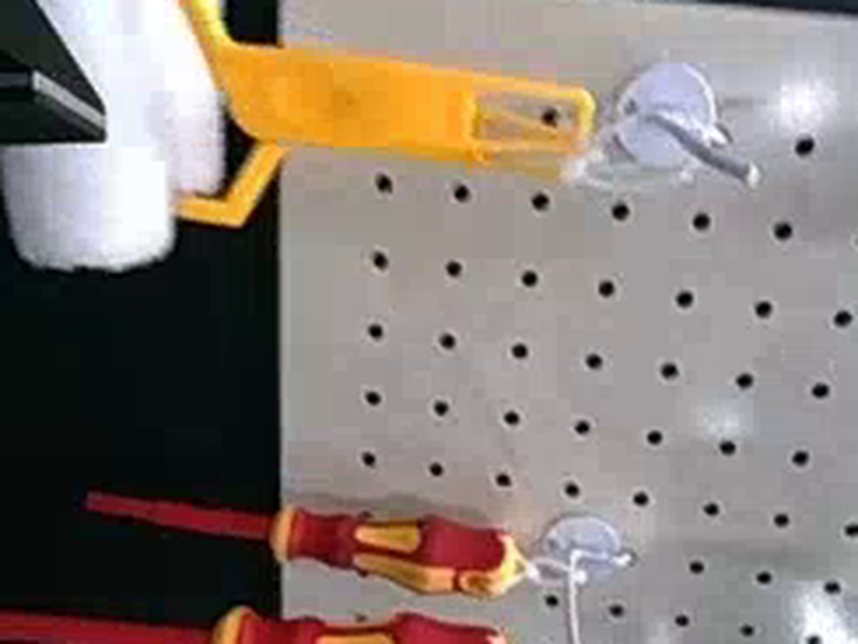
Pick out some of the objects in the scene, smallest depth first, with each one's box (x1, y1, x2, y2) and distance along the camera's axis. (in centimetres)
- white hook: [571, 63, 760, 189]; 21.8 cm
- red yellow screwdriver: [84, 494, 525, 598]; 30.1 cm

